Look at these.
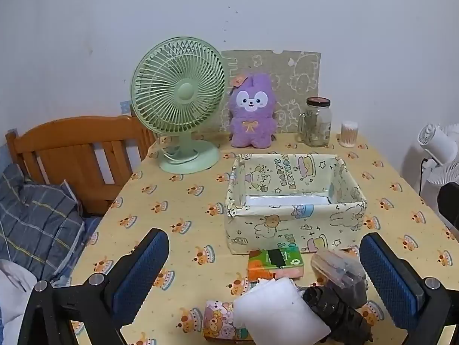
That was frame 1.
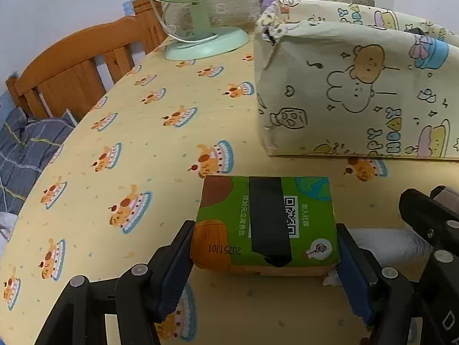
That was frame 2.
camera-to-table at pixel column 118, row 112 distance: 25.3 centimetres
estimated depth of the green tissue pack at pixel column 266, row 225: 10.6 centimetres
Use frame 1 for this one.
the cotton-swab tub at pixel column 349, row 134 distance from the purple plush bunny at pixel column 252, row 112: 30.3 centimetres
